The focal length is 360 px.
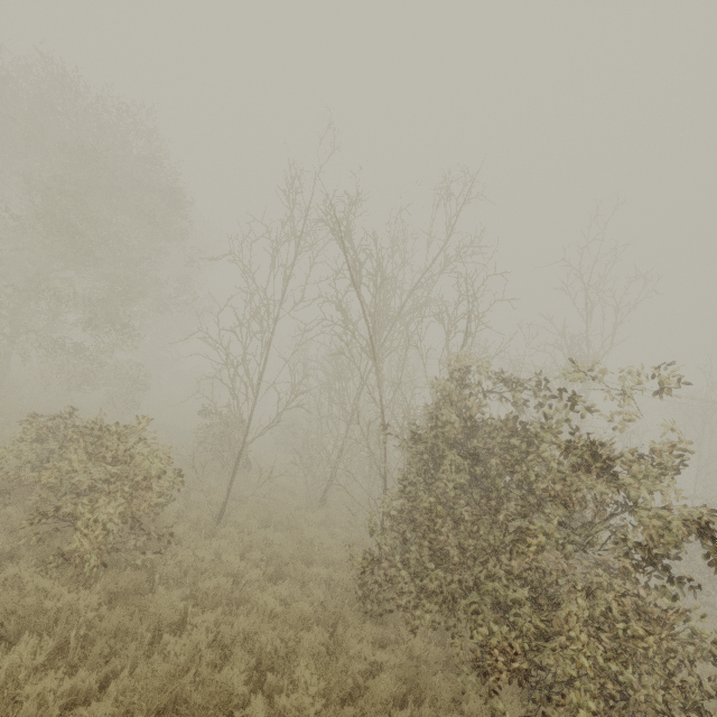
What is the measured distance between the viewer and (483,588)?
6039 millimetres

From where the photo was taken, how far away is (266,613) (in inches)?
271

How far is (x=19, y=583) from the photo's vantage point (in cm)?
582

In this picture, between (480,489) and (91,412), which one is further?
(91,412)

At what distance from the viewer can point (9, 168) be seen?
16.8m

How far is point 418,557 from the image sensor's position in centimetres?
698

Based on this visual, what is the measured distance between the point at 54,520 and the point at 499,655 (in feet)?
27.9

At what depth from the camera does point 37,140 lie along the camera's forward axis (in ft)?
46.7

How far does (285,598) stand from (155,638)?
2.60 m

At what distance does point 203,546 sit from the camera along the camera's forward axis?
9086 millimetres

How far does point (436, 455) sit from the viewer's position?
7.54 metres

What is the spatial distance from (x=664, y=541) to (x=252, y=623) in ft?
22.5

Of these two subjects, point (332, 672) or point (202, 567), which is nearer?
point (332, 672)

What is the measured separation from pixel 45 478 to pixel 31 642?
3374 millimetres

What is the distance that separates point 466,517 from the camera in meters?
6.30

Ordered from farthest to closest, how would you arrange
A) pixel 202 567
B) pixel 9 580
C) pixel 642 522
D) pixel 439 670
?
pixel 202 567
pixel 439 670
pixel 9 580
pixel 642 522

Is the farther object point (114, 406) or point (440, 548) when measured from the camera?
point (114, 406)

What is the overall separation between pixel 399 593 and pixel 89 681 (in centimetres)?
488

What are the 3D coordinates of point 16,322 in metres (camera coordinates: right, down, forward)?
(-16.04, -1.71, 16.80)

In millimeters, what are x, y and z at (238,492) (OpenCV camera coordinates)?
(-4493, 4995, 13375)

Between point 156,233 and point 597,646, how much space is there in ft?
64.5

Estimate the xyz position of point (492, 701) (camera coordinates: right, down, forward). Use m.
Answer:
(2.46, 6.32, 6.60)

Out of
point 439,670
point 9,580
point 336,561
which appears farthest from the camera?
point 336,561
